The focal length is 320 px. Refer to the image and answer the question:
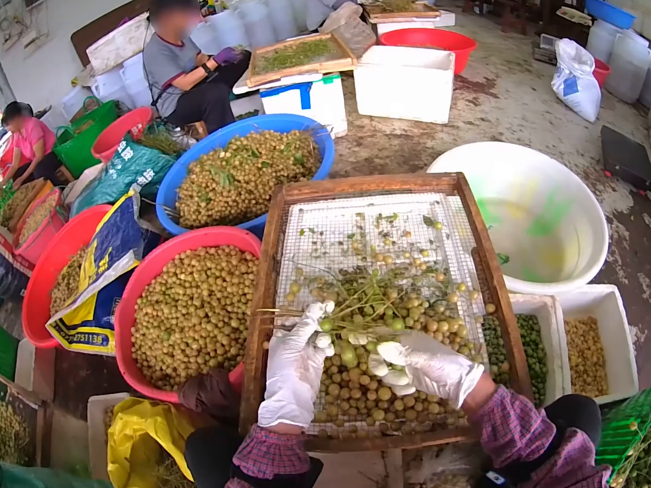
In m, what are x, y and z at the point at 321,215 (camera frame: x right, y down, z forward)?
(-0.009, -0.060, 0.671)

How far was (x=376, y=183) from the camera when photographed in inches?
26.45

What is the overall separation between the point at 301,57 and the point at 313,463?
4.374 ft

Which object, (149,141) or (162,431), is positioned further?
(149,141)

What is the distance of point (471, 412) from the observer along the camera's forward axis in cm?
29.8

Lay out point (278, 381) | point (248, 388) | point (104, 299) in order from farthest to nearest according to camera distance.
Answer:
point (104, 299)
point (248, 388)
point (278, 381)

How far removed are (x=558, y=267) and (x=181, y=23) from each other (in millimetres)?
1720

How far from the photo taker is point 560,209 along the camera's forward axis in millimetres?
741

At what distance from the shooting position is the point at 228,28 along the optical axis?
182.6 cm

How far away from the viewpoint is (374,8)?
1600mm

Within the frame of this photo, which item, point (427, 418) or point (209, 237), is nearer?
point (427, 418)

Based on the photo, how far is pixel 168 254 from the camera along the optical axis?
774 millimetres

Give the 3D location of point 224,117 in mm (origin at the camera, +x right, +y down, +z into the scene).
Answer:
(-410, -499, 1157)

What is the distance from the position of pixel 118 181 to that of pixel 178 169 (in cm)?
32.1

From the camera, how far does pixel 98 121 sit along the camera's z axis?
166.4 centimetres

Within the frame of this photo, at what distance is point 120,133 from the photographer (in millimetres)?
1235

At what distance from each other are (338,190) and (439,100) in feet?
2.52

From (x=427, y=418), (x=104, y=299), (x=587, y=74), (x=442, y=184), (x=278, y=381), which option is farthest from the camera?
(x=587, y=74)

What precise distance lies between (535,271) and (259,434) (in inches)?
31.87

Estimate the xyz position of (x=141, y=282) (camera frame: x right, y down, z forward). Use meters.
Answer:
(-0.494, 0.098, 0.745)

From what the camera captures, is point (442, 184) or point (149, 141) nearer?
point (442, 184)

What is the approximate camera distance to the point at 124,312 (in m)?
0.69

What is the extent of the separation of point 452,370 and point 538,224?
0.72 meters
